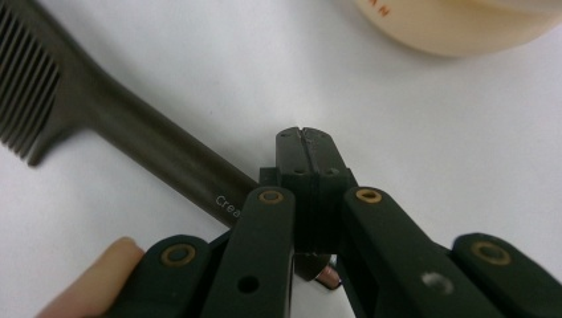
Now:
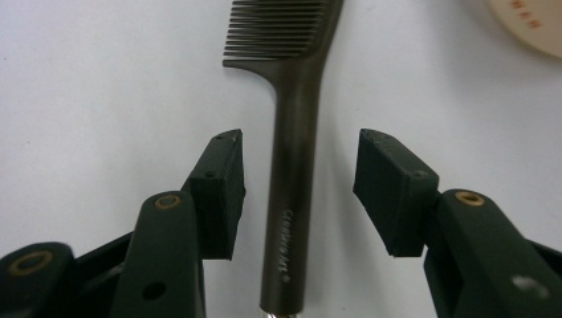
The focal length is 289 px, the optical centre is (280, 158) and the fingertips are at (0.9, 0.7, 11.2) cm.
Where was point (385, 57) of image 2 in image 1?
[241, 50]
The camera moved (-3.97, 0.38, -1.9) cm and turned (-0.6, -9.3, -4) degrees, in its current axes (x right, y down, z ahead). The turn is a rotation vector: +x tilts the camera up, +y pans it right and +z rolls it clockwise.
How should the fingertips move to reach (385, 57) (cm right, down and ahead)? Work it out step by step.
In image 1: (241, 50)
Lens distortion: small
With the camera's turn undone = (241, 50) rotated by (0.6, 9.3, 4) degrees = (296, 46)
Shift in x = 296 - 385 = -89 px
Pixels from centre = 296 - 280 = 16 px
Depth = (focal length · move right - pixels from centre · move ahead) / shift = (289 · (-3.97) - 16 · (-1.9)) / (-89) = (-1147.33 - (-30.4)) / (-89) = -1116.93 / (-89) = 12.5 cm
Right of the camera = (x - centre x) · depth / focal length = (385 - 280) · 12.5 / 289 = 4.5 cm
Down from the camera = (y - centre y) · depth / focal length = (57 - 158) · 12.5 / 289 = -4.4 cm
Offset = (right, down, depth) - fingertips = (4.5, -4.4, 12.5) - (0.9, 0.7, 11.2) = (3.6, -5.1, 1.3) cm
Between the fingers? no
